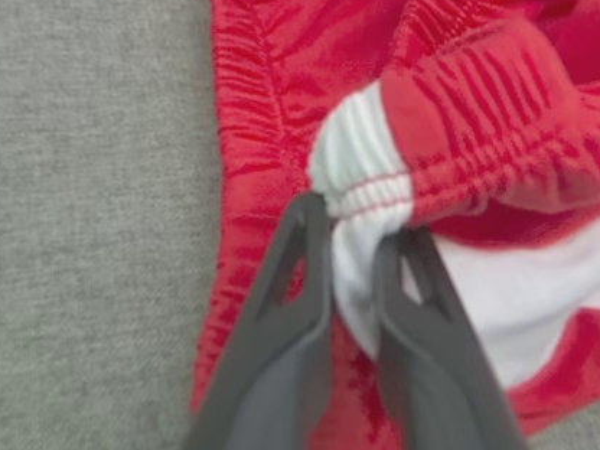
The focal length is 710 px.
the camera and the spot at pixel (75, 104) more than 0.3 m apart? Nope
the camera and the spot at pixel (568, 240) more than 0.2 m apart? Nope
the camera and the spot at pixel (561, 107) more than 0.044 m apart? Yep
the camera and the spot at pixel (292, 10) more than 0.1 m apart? Yep
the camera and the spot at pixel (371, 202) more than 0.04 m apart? Yep
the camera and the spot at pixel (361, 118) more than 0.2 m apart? Nope
